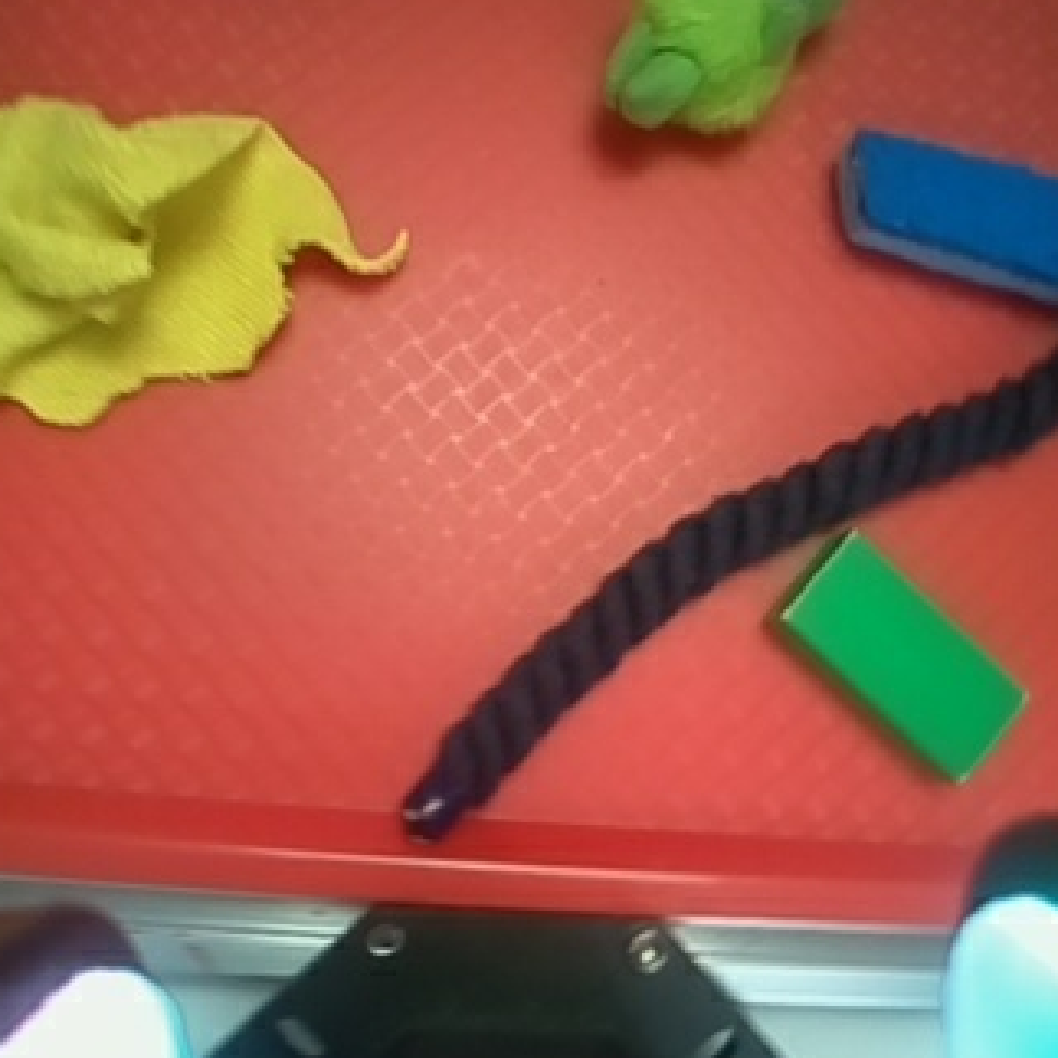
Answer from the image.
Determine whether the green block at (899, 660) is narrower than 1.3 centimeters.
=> no
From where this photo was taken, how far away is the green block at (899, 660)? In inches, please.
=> about 10 inches
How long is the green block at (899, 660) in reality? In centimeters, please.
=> about 6 centimeters
